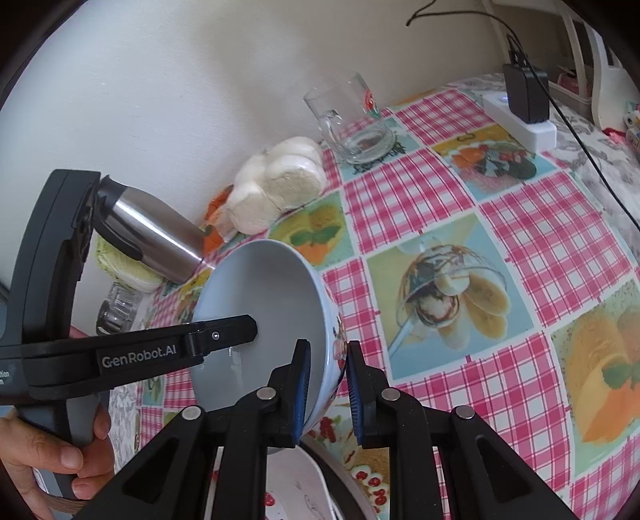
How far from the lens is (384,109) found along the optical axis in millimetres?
354

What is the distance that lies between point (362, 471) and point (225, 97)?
0.579m

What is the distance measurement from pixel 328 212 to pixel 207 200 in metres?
0.396

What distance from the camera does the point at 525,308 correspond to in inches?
5.26

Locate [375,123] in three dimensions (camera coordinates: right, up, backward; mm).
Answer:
(65, 203, -262)

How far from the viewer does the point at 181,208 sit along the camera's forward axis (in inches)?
20.93

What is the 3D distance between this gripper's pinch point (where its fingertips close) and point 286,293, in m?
0.040

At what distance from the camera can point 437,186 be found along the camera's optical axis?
0.222m

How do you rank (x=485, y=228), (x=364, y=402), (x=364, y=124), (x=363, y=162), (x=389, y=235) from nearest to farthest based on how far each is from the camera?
1. (x=364, y=402)
2. (x=485, y=228)
3. (x=389, y=235)
4. (x=364, y=124)
5. (x=363, y=162)

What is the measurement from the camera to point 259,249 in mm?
137

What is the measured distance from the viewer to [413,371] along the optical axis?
16.3 cm

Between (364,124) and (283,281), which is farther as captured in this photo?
(364,124)

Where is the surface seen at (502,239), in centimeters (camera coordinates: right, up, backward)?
(14.9, 3.5, -16.4)

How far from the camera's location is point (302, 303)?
0.446 feet

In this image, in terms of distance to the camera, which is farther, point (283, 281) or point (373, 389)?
point (283, 281)

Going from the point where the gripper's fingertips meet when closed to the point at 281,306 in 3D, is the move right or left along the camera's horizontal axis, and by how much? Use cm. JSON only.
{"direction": "left", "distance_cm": 2.7}

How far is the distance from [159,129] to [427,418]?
60.3 centimetres

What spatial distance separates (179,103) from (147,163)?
0.550 ft

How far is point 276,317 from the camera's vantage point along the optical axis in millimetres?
148

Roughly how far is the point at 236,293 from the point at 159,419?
0.352 m

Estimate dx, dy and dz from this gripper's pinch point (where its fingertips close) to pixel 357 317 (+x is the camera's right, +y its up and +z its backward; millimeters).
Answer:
(28, 6, -80)

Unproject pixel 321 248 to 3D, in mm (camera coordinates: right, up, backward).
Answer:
(-4, 37, -271)

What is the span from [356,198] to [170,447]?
283mm

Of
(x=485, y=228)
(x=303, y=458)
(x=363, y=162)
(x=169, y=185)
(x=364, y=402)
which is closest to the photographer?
(x=364, y=402)

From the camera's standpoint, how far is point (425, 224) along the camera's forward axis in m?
0.211

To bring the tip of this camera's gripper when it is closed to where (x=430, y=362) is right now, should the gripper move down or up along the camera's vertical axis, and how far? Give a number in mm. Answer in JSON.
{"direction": "down", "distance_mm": 21}

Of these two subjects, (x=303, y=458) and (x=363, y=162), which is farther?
(x=363, y=162)
